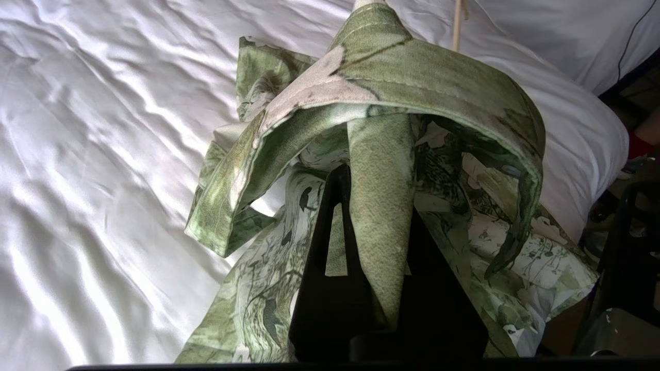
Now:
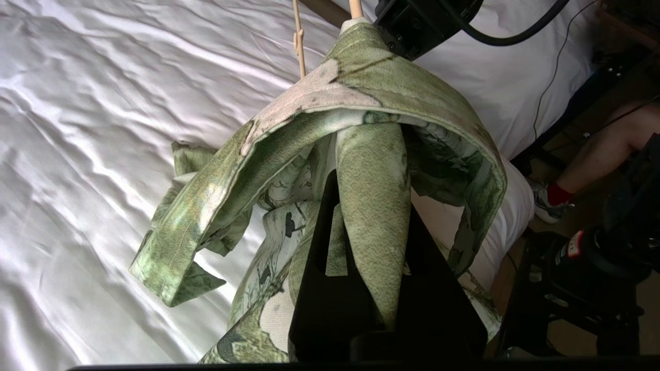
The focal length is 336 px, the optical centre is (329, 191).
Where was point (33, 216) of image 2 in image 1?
[92, 156]
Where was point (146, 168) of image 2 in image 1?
[199, 107]
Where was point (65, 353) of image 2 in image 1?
[136, 294]
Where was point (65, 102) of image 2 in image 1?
[112, 37]
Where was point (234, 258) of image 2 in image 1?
hidden
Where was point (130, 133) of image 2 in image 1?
[180, 70]
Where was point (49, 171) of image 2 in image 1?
[102, 110]
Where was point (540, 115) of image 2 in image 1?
[629, 51]
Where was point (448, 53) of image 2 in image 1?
out of view
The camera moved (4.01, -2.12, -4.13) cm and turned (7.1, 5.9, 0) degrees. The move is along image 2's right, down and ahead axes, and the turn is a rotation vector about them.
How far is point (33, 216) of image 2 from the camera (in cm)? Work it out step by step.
Match in image 1: (92, 156)
Lens distortion: small
With the camera's turn undone = (92, 156) rotated by (-7.1, -5.9, 0) degrees = (37, 197)
Parallax in y = 197 - 216 = -19 px
Pixels from centre = 197 - 191 = 6 px
Depth = (focal length * move down - pixels from centre * move ahead) / parallax = (336 * (-2.12) - 6 * (-4.13)) / (-19) = (-712.32 - (-24.78)) / (-19) = -687.54 / (-19) = 36.2 cm
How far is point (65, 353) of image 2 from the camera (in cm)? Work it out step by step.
Match in image 1: (136, 294)
Lens distortion: small
With the camera's turn undone = (136, 294) rotated by (-7.1, -5.9, 0) degrees = (75, 351)
Parallax in x = 75 - 65 = 10 px
Pixels from centre = 75 - 329 = -254 px
Depth = (focal length * move right - pixels from centre * move ahead) / parallax = (336 * 4.01 - (-254) * (-4.13)) / 10 = (1347.36 - 1049.02) / 10 = 298.34 / 10 = 29.8 cm
